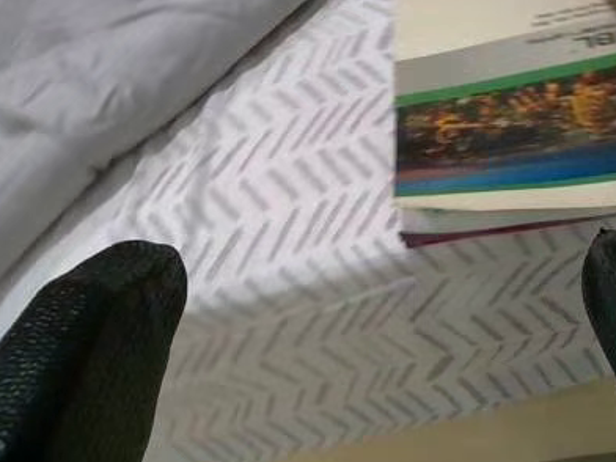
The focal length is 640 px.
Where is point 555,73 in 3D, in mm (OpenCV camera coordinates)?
(142, -91, 353)

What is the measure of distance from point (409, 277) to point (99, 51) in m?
0.270

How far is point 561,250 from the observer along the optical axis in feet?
1.094

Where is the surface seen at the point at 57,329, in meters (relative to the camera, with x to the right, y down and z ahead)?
(-0.027, 0.011, 0.070)

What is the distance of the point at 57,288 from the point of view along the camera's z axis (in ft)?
0.260

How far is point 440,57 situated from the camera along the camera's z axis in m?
0.397

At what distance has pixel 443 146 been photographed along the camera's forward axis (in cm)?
35.2

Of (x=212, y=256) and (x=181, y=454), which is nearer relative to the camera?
(x=212, y=256)

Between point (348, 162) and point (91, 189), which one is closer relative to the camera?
point (348, 162)

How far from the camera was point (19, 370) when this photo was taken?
0.064 m

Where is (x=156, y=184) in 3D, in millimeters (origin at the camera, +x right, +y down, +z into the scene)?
(-101, -31, 430)

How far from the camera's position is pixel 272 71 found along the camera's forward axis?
45.8 cm

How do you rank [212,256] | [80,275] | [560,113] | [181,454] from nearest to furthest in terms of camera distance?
[80,275], [560,113], [212,256], [181,454]

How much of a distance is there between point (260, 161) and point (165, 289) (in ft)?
1.039

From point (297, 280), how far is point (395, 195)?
0.075 m

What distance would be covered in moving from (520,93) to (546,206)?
3.24 inches

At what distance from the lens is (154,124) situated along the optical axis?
17.40 inches

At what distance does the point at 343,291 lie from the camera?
0.366m

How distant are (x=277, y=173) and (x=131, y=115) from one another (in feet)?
0.369

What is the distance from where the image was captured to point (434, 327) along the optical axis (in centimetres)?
38.3

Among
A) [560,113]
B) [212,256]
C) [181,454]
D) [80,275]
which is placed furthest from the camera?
[181,454]

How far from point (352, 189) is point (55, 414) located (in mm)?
315

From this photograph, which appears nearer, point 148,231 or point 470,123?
point 470,123
